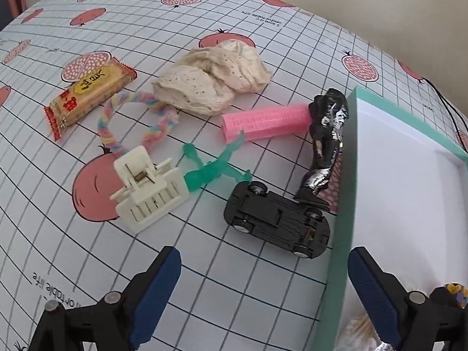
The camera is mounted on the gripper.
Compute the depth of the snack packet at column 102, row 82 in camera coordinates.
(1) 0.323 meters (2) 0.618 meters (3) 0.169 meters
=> 3
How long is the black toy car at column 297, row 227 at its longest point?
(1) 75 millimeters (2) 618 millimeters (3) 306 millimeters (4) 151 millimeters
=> 1
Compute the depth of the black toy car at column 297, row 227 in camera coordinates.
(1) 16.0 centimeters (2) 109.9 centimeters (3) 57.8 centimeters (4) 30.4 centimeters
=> 1
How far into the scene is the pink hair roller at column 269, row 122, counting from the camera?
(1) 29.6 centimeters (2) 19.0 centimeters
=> 2
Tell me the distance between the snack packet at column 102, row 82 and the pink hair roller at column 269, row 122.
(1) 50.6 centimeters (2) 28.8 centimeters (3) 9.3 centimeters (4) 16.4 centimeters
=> 4
